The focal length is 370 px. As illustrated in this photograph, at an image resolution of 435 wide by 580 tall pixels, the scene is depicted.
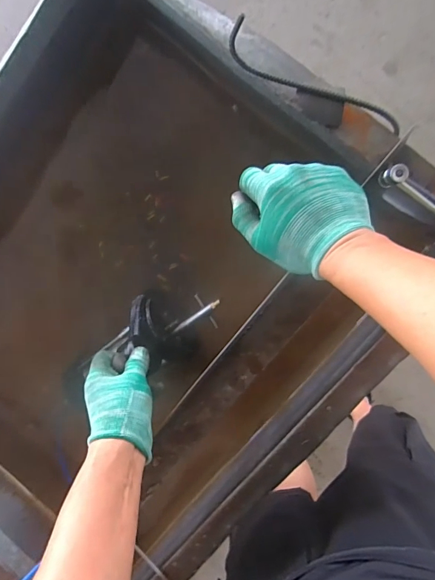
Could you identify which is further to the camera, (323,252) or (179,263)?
(179,263)

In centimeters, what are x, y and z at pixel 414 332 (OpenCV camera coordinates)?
(13.1, 2.8, 24.8)

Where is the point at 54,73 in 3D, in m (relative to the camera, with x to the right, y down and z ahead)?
(-0.222, -0.294, 0.507)

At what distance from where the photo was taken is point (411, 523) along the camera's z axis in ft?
1.482

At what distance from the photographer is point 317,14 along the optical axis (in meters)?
1.077

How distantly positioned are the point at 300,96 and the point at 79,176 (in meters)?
0.386

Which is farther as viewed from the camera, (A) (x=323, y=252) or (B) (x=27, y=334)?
(B) (x=27, y=334)

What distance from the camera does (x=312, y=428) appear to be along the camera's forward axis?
0.432 metres

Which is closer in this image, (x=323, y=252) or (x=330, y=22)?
(x=323, y=252)

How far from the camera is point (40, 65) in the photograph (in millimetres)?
482

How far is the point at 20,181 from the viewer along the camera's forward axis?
1.934 ft

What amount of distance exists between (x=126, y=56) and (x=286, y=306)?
1.555 feet

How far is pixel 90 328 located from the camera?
640 mm

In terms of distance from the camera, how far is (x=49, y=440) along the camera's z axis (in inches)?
24.99

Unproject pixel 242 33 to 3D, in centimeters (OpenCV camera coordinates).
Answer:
(2.7, -28.6, 41.6)

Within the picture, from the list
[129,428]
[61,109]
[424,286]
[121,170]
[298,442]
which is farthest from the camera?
[121,170]

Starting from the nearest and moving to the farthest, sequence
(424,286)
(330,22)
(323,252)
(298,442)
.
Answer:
(424,286) → (323,252) → (298,442) → (330,22)

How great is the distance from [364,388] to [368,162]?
0.828 feet

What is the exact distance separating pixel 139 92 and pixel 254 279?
35.0cm

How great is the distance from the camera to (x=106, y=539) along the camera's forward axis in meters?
0.315

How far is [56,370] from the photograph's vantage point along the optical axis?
0.645 meters

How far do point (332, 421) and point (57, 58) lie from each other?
0.581m

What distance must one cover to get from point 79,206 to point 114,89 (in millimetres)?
194
